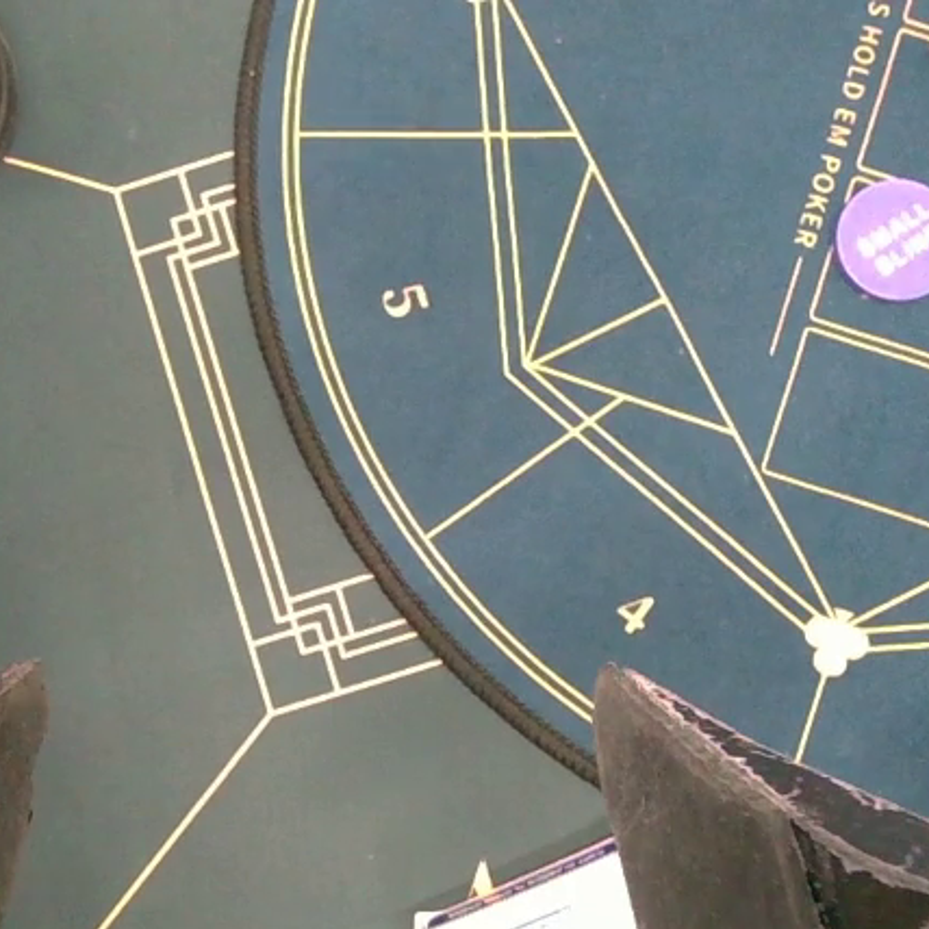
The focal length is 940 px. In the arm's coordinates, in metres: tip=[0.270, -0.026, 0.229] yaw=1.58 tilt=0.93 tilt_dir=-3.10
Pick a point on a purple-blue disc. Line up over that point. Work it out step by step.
Purple-blue disc: at (899, 226)
Where the gripper would land: (370, 640)
Offset right in the image: about 0.205 m
Offset up in the image: about 0.159 m
Image right, in the arm's axes = (cos(yaw), sin(yaw)) = (cos(1.58), sin(1.58)) = (-0.009, 1.000)
Image up, in the arm's axes = (-sin(yaw), cos(yaw)) = (-1.000, -0.009)
Move = offset right * image right + offset up * image up = 0.205 * (-0.009, 1.000) + 0.159 * (-1.000, -0.009) = (-0.161, 0.204) m
Goal = tip + move = (0.270, -0.026) + (-0.161, 0.204) = (0.109, 0.178) m
Distance to move = sqrt((-0.161)^2 + 0.204^2) = 0.260 m
Already lined up (within 0.02 m)? 0.260 >= 0.02, so no
